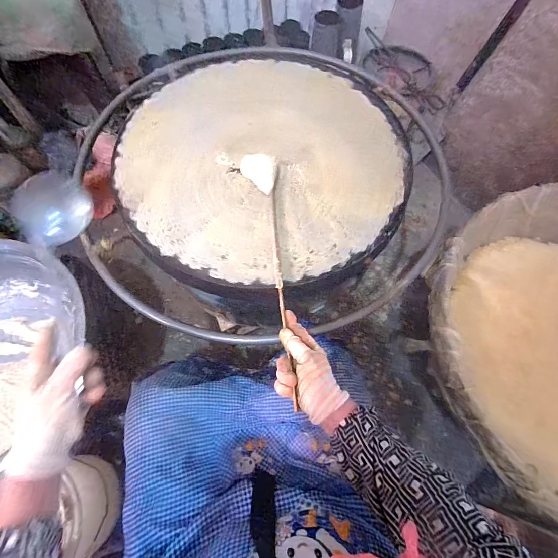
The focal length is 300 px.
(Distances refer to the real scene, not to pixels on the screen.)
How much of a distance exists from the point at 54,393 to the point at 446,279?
2.267 feet

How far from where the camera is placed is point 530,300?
2.675 feet

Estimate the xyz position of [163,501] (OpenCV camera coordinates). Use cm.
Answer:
(-17.6, 33.9, 45.9)

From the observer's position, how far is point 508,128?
112.5 cm

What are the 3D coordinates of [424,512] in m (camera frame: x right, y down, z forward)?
(0.155, 0.249, 0.321)

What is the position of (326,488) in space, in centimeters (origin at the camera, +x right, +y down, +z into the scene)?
(7.0, 31.0, 44.7)

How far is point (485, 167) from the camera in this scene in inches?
48.11

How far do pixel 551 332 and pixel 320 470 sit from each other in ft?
2.23

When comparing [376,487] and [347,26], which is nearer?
[376,487]

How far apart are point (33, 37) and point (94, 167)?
1.296 ft

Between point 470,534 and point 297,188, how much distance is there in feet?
1.86

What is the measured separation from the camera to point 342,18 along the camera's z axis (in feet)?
3.50

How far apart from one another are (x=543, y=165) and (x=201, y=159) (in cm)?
115.5

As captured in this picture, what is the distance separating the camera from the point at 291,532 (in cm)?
36.8

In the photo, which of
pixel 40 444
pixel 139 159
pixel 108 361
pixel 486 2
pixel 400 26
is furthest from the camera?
pixel 400 26

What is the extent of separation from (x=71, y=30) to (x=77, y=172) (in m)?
0.44

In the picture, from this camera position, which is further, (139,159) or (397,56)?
(397,56)

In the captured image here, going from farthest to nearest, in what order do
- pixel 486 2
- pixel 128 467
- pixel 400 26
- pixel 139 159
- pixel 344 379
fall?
pixel 400 26 > pixel 486 2 > pixel 139 159 > pixel 344 379 > pixel 128 467

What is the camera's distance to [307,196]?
24.18 inches

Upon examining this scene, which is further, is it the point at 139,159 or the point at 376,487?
the point at 139,159

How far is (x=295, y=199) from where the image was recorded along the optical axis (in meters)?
0.61

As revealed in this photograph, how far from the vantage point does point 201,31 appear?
4.512 ft

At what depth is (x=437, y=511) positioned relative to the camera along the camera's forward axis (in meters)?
0.32
